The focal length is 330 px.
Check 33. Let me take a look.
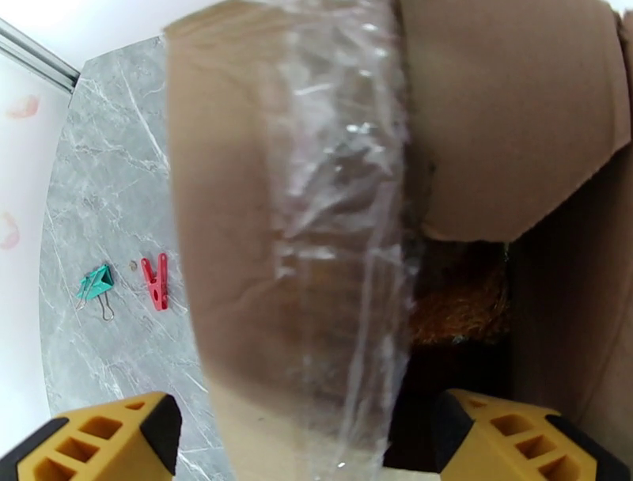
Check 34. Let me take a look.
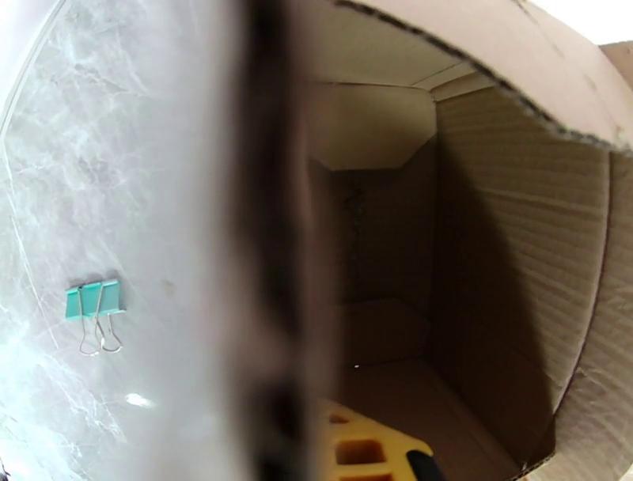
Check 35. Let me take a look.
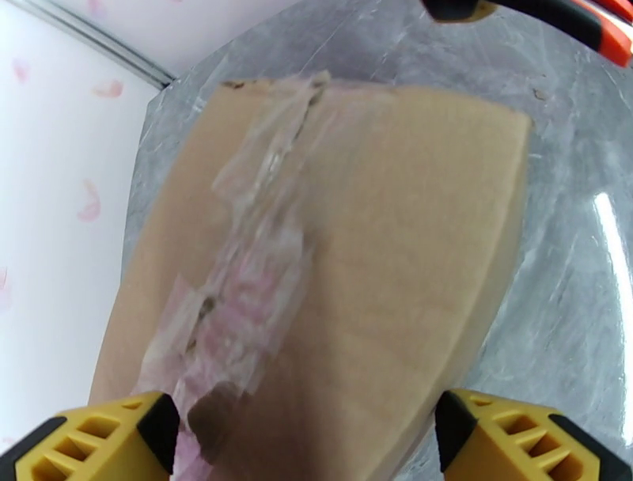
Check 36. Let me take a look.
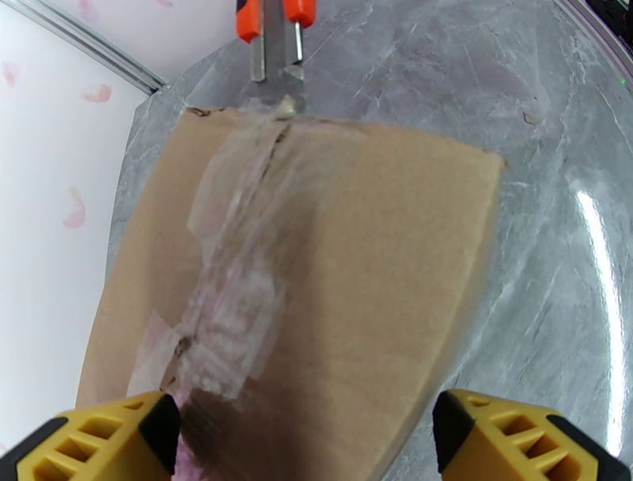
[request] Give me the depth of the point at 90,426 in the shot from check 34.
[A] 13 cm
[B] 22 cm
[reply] [B]
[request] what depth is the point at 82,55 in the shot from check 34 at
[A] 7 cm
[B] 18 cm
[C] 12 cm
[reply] [B]
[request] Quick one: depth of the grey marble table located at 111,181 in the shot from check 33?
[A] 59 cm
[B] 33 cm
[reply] [B]
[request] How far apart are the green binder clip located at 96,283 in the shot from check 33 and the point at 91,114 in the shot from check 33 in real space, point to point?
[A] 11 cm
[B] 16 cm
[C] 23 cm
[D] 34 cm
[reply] [C]
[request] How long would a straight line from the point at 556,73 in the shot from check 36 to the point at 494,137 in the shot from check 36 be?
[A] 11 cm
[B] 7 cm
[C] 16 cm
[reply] [A]
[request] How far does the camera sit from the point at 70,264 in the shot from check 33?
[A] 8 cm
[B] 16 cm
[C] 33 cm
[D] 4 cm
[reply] [C]
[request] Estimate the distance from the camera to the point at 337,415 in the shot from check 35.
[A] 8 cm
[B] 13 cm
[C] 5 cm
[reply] [A]
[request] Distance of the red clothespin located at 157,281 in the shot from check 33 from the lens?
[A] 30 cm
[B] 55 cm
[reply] [A]
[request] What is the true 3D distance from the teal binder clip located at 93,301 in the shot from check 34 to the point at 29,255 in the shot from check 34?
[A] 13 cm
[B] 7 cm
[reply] [B]
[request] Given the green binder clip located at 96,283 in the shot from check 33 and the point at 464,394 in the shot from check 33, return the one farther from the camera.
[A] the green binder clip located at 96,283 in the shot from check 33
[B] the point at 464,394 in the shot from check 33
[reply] [A]
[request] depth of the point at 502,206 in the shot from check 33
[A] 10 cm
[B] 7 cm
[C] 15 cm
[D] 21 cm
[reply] [B]
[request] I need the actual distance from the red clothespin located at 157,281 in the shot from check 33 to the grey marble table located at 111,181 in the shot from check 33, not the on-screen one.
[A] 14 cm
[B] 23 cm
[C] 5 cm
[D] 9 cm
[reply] [A]
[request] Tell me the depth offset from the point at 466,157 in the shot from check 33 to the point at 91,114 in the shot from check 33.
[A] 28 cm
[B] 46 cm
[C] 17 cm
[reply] [A]
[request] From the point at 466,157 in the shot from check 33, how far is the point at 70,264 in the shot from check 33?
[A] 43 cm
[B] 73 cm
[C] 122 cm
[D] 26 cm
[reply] [A]
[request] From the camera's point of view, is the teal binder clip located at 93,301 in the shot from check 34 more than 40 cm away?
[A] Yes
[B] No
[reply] [B]
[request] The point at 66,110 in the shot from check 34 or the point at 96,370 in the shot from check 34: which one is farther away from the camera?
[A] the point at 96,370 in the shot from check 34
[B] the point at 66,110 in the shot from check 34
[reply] [A]
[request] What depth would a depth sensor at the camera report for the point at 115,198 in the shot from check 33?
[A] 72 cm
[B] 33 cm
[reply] [B]
